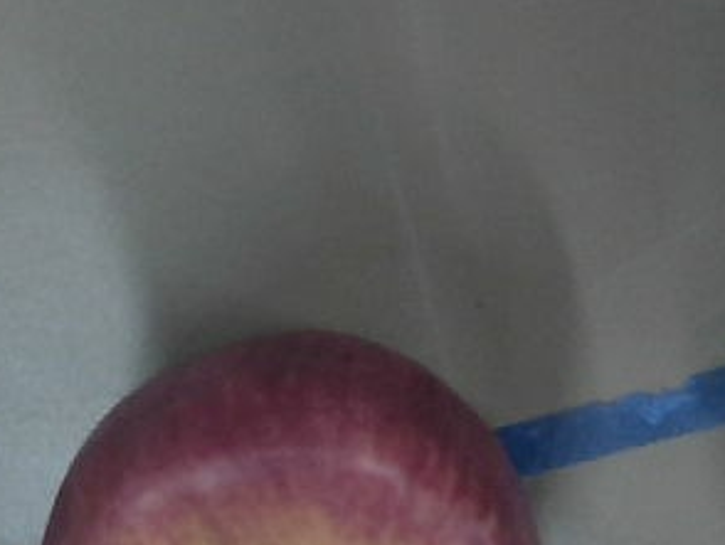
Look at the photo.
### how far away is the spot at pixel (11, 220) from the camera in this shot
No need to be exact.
~19 cm

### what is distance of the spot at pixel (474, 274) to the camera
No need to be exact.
~19 cm

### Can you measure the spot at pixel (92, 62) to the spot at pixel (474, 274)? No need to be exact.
~7 cm

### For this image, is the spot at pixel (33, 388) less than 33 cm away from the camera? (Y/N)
Y

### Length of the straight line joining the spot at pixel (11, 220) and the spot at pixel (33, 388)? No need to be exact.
~3 cm

